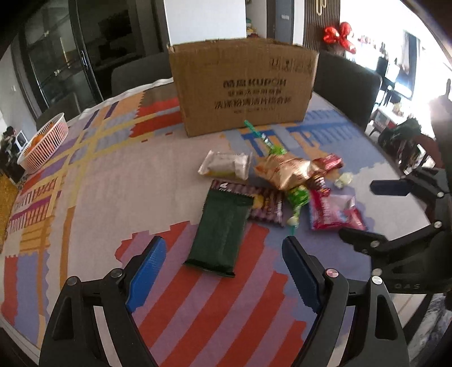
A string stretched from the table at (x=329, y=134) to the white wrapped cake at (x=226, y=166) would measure 0.231 meters.
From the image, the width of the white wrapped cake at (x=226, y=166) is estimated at 0.033 meters.
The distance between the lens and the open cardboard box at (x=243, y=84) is 0.218 meters.
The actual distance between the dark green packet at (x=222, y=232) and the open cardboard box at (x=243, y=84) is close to 0.205 meters.
